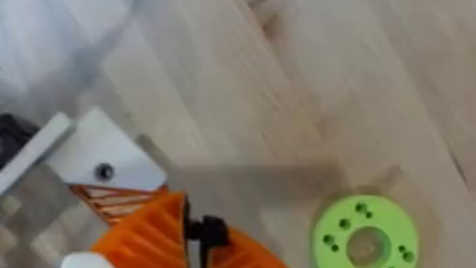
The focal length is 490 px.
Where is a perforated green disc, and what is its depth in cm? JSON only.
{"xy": [364, 235], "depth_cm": 43.2}
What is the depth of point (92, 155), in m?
0.253
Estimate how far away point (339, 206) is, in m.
0.415
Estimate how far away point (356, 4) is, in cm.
42.7
